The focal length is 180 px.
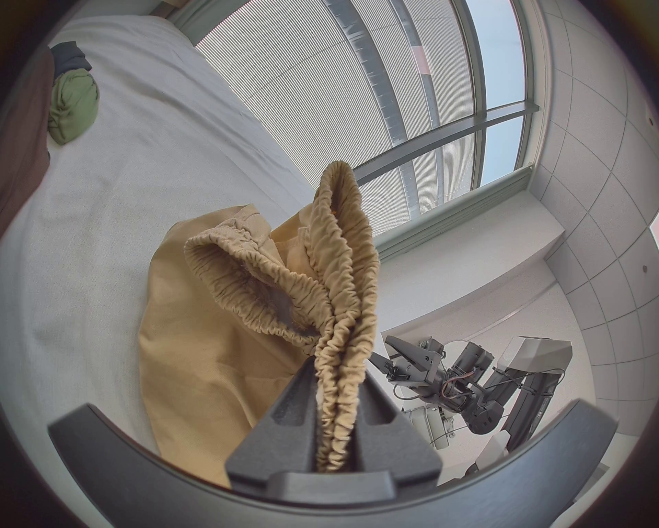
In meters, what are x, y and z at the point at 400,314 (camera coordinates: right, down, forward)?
(0.776, 0.544, 1.827)

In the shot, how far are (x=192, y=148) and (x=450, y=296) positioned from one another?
85.00 inches

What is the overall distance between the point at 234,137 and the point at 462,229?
2.301 m

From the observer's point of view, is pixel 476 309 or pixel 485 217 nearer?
pixel 485 217

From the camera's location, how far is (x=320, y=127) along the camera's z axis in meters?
1.004

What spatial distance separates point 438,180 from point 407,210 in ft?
1.400

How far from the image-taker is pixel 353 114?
97.3 centimetres

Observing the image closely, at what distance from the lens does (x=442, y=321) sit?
2.114 metres

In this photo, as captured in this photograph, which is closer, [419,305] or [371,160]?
[371,160]

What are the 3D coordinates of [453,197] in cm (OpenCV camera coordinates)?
(137.8, -74.5, 166.3)

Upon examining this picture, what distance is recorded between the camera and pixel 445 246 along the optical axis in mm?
1818

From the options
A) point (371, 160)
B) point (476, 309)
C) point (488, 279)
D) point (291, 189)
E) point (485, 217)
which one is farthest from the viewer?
point (476, 309)

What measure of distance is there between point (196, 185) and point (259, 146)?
0.473m

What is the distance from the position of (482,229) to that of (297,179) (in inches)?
83.24

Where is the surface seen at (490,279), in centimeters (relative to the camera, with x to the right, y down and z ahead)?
(171.6, 16.1, 148.0)

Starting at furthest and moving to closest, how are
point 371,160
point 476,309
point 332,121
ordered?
point 476,309, point 371,160, point 332,121

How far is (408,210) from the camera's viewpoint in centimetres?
168.3

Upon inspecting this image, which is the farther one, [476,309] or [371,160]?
[476,309]

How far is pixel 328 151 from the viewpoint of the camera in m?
1.167

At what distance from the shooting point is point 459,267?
5.513 ft

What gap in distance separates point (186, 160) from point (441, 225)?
215.6 cm

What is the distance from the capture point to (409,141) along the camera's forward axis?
1187 mm

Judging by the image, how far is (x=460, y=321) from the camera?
2.006 m
